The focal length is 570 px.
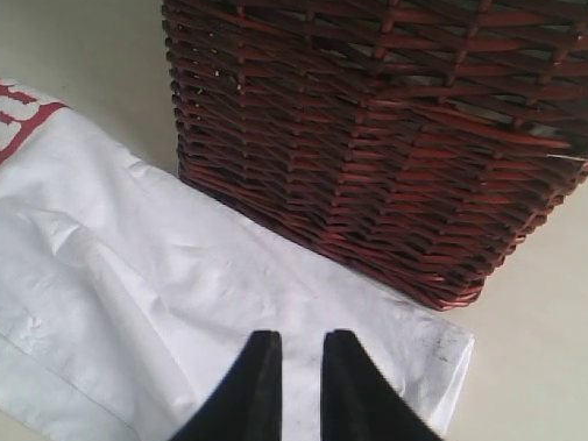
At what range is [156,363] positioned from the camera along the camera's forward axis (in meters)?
0.423

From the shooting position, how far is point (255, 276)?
470 millimetres

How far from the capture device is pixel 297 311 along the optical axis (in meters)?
0.454

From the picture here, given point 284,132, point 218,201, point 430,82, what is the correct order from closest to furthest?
point 430,82
point 284,132
point 218,201

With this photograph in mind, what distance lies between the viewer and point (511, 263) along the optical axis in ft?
1.635

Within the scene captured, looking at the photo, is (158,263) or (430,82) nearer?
(430,82)

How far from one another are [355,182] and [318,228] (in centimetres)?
7.7

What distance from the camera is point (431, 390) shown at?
427 mm

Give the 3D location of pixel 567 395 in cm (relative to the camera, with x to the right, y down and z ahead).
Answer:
(20.5, 13.1, 43.4)

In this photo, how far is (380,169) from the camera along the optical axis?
14.44 inches

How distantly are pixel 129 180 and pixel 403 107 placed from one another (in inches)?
11.12

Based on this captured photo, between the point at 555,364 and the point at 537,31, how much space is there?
0.293 metres

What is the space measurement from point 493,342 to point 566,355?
57 mm

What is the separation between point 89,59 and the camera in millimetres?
600

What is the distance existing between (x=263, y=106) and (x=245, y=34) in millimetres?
53

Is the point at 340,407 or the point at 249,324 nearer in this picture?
the point at 340,407

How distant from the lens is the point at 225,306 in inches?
17.83

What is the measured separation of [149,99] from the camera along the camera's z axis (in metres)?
0.574

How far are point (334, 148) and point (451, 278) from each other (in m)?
0.147

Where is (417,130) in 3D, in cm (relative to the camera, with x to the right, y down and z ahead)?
(7.0, -5.1, 32.6)

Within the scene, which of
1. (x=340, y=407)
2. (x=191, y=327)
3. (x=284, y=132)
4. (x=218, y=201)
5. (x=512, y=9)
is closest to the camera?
(x=340, y=407)

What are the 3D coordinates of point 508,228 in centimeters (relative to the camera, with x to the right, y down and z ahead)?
(13.7, 0.5, 36.8)
